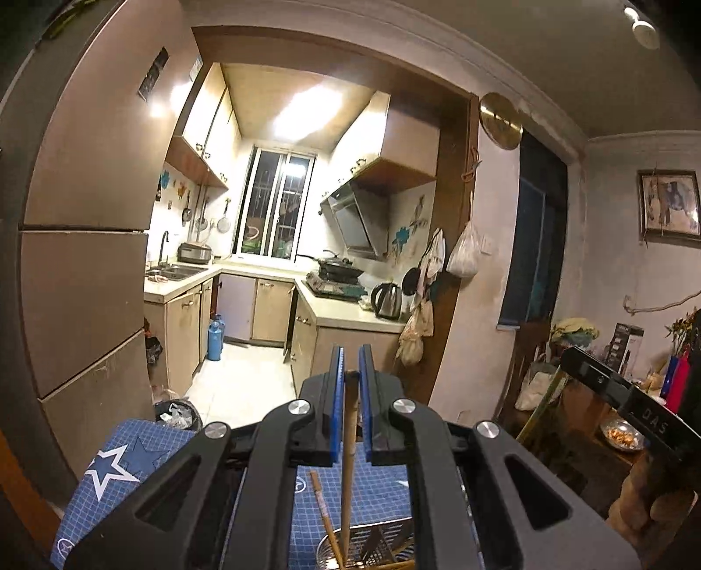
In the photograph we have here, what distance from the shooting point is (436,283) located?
1.280 metres

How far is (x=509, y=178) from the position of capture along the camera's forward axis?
1.223 meters

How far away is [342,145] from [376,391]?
264.9 cm

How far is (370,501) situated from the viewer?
0.363 m

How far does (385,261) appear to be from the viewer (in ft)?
6.672

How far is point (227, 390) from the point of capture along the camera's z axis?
5.783 feet

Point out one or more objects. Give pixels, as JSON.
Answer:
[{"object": "perforated steel basket", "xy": [333, 546]}, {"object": "pale wooden chopstick", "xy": [348, 465]}]

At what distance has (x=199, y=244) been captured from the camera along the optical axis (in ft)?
8.485

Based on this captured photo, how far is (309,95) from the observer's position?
172.4 cm

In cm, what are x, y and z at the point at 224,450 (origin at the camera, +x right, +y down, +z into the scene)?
(-3.4, 4.3, 5.7)

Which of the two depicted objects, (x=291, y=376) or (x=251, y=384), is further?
(x=291, y=376)

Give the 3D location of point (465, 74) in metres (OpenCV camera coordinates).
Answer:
(0.628, -1.196, 1.033)

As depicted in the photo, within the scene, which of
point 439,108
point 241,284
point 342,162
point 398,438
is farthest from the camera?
point 241,284

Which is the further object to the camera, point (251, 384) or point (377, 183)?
point (251, 384)

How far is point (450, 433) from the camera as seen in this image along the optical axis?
0.070 meters

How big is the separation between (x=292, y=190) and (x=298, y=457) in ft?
11.053

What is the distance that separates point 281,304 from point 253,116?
196.3 cm

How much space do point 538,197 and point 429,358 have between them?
1.321 metres
